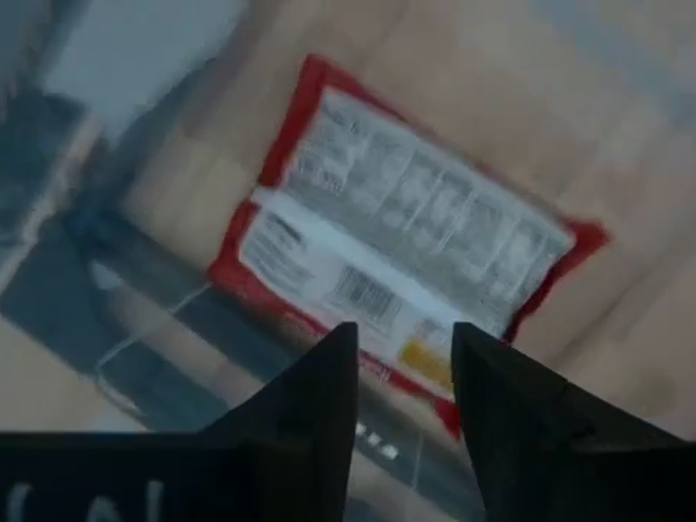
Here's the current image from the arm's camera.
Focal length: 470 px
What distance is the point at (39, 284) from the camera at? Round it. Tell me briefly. 26 cm or so.
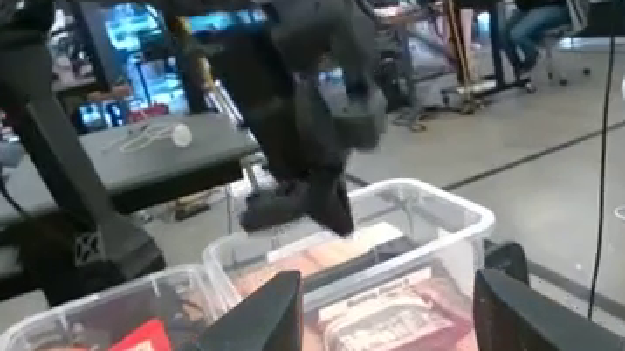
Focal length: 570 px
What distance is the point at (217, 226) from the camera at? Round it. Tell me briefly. 321 cm or so.
